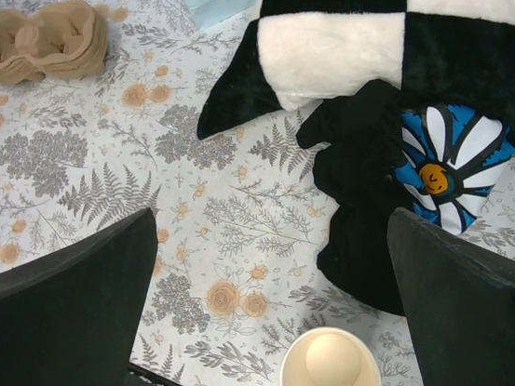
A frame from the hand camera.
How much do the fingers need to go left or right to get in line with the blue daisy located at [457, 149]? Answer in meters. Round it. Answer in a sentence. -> The left/right displacement of the blue daisy located at [457, 149] relative to the tool tip is 0.19 m to the right.
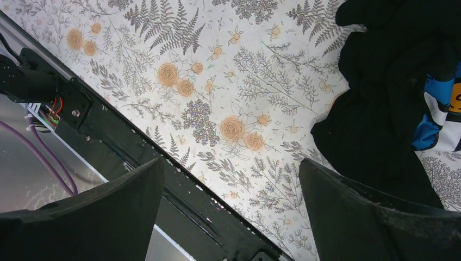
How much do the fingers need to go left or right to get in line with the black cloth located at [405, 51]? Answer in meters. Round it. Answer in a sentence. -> The left/right displacement of the black cloth located at [405, 51] relative to the tool tip is 0.19 m to the right.
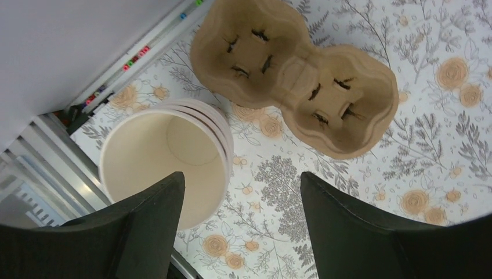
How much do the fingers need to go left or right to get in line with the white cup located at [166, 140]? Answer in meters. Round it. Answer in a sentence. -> The left/right displacement of the white cup located at [166, 140] relative to the tool tip is 0.08 m to the left.
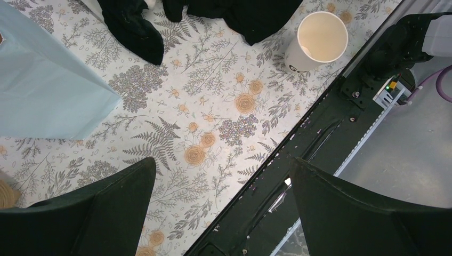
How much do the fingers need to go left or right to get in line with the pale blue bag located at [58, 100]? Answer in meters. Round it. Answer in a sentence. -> The left/right displacement of the pale blue bag located at [58, 100] relative to the tool tip is 0.22 m to the left.
